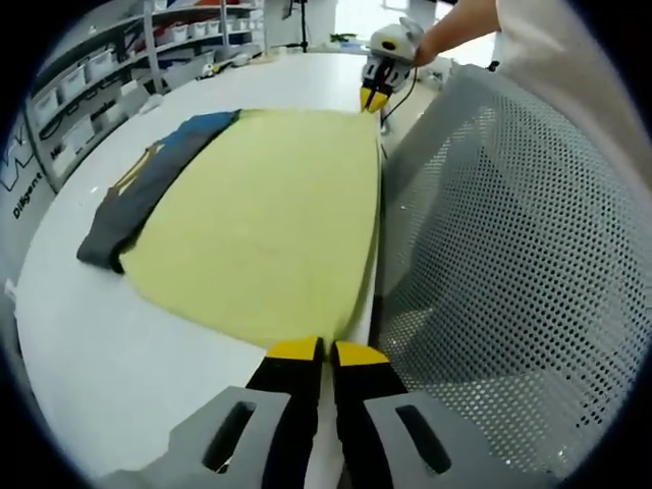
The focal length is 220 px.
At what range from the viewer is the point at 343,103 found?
374mm

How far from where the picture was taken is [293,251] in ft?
0.563

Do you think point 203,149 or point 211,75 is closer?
point 203,149

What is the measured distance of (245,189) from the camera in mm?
212

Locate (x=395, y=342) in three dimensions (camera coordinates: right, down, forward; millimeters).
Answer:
(46, 70, 137)

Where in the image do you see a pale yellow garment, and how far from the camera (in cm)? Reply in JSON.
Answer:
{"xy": [265, 224], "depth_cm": 18.6}

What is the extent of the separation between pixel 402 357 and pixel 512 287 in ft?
0.277

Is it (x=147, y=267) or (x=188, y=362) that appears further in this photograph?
(x=147, y=267)

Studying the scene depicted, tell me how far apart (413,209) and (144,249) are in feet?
0.889

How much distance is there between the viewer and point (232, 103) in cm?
40.2

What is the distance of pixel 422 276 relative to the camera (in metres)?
0.142

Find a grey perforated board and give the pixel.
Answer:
(509, 255)

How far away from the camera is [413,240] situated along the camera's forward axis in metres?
0.165

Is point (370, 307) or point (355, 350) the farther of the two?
point (370, 307)

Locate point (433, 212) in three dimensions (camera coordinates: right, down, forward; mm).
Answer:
(80, -24, 153)

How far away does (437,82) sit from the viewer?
11.511 feet

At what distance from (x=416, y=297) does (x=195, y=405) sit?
17.7 centimetres

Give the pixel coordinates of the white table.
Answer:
(112,357)

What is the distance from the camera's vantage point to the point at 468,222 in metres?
0.117

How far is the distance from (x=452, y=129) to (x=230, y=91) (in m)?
0.660
